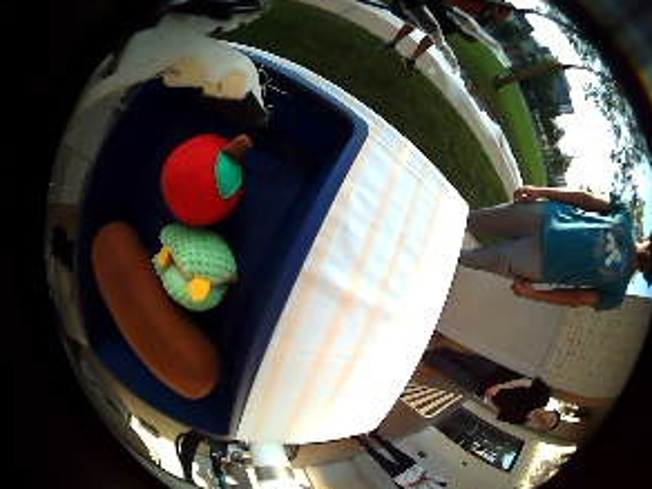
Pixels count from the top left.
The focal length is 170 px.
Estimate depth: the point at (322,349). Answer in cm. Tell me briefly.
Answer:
Roughly 24.8 centimeters from the viewpoint.
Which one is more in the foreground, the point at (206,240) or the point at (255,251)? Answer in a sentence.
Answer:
The closer one is the point at (206,240).
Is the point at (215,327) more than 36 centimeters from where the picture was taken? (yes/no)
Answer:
no
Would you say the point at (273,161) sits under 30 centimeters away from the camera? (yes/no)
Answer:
yes
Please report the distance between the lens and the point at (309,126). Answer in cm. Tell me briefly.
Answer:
About 15.5 centimeters.
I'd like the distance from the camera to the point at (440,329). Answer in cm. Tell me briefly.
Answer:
About 142.0 centimeters from the camera.
